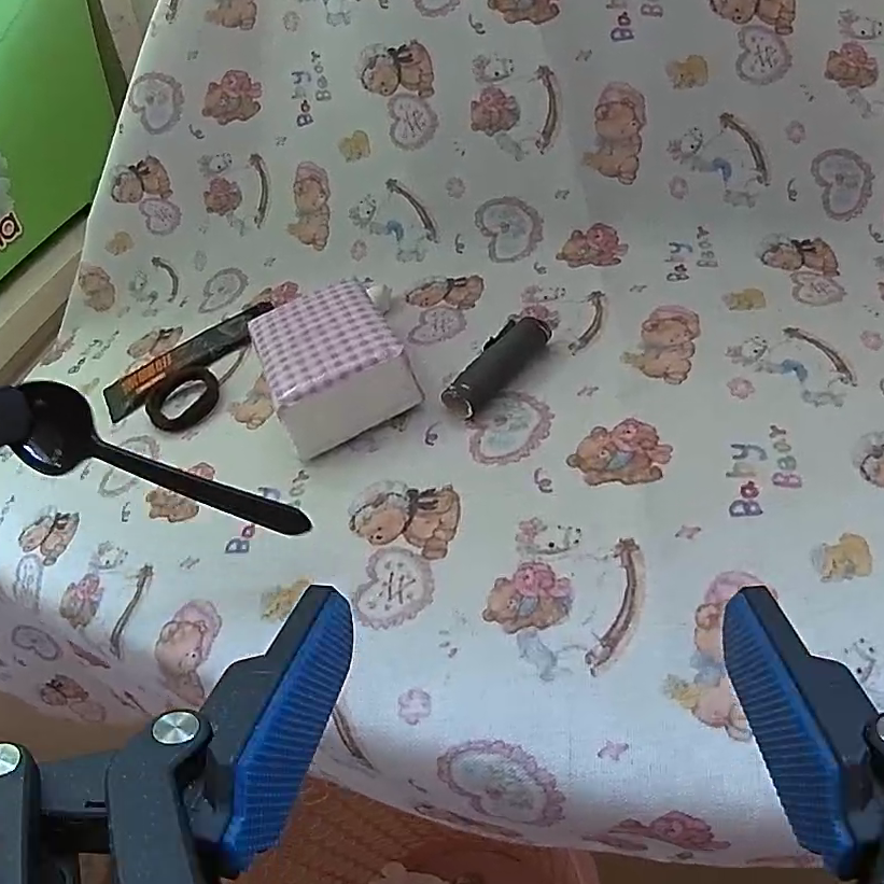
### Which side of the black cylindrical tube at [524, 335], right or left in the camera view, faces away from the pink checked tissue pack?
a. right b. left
a

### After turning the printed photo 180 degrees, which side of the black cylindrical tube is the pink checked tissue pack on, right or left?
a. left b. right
b

